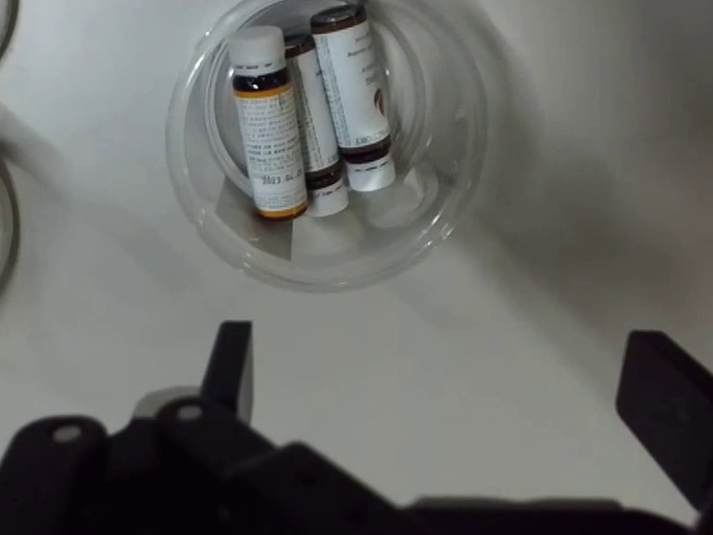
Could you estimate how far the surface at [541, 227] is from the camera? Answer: 36.3cm.
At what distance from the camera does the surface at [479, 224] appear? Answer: 35.7cm.
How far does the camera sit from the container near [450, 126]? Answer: 33.0cm.
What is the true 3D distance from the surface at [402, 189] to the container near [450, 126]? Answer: 3.7cm.
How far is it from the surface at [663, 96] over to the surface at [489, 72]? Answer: 8.8cm.
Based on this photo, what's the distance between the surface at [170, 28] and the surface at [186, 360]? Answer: 17.1cm.
